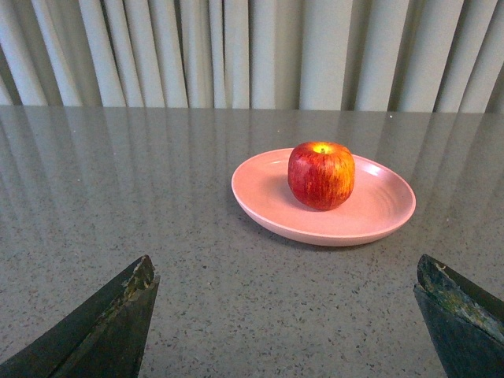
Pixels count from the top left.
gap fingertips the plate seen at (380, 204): 0.29 metres
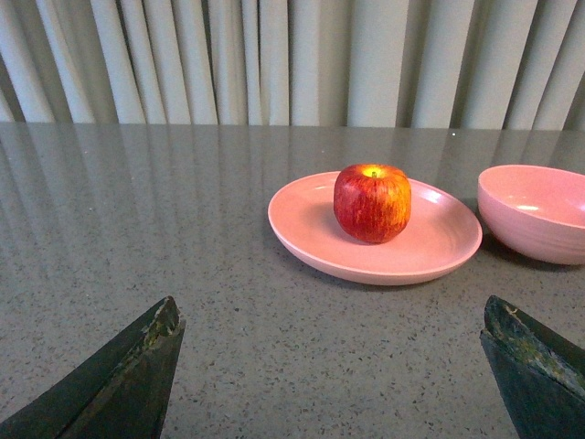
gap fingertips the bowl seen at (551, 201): 0.40 metres
